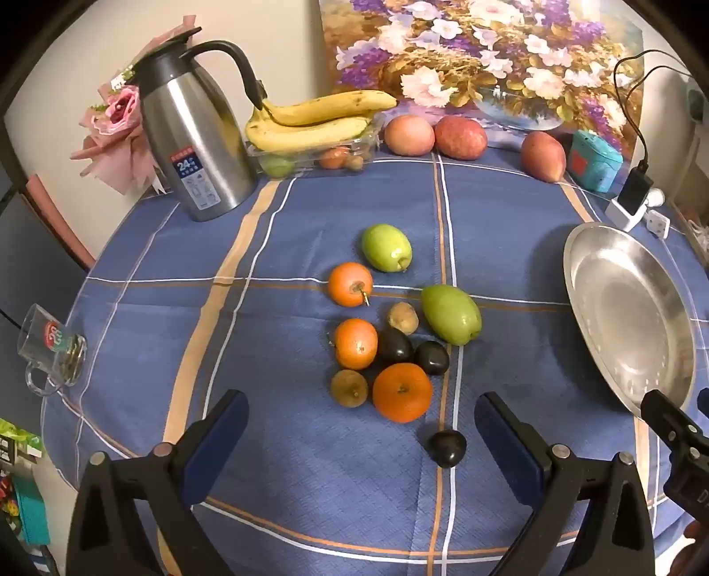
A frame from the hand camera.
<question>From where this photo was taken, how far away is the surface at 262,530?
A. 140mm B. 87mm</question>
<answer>A</answer>
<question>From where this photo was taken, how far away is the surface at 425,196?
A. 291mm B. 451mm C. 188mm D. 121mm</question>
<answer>A</answer>
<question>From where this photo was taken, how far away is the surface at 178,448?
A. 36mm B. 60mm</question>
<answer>B</answer>
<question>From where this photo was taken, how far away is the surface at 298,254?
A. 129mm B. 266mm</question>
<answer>B</answer>
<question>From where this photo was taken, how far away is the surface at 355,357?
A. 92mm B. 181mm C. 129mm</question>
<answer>B</answer>
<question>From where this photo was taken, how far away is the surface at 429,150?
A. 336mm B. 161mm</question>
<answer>A</answer>
